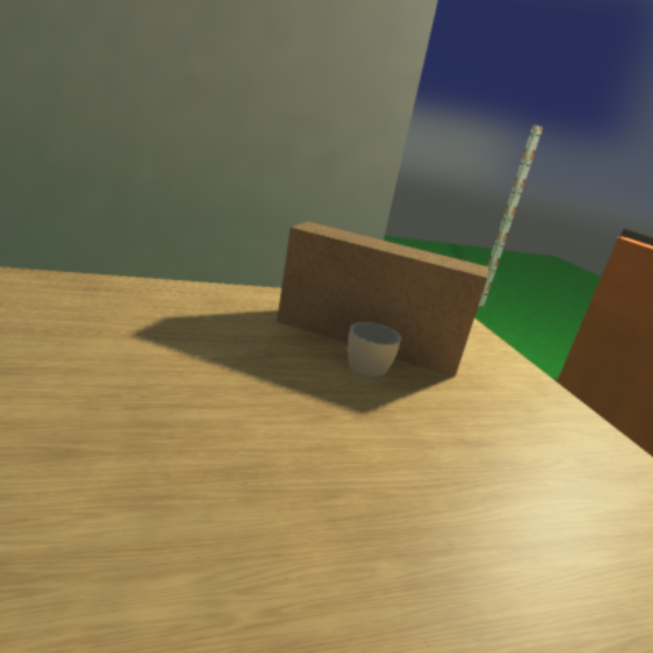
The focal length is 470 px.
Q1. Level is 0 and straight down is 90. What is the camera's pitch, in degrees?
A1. Roughly 23 degrees.

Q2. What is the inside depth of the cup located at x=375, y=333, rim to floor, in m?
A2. Roughly 0.039 metres.

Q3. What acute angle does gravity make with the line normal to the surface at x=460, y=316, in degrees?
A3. Roughly 90 degrees.

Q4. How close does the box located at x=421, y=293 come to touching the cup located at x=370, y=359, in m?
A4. Roughly 0.015 metres.

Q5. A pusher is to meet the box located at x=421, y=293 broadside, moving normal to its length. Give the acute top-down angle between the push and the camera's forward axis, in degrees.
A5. Roughly 19 degrees.

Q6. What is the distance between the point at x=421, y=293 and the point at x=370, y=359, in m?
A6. Roughly 0.095 metres.

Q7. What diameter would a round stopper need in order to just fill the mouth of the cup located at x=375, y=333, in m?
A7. Roughly 0.049 metres.

